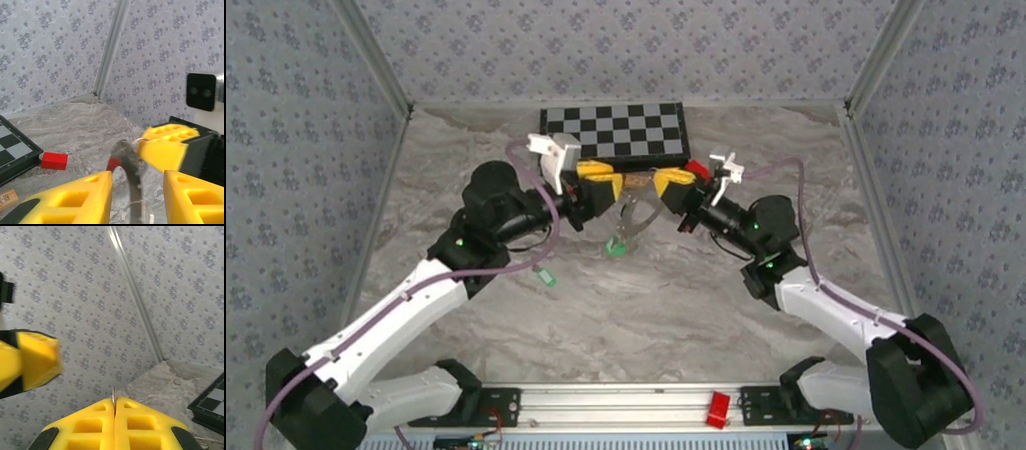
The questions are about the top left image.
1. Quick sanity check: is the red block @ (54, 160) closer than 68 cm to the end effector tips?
yes
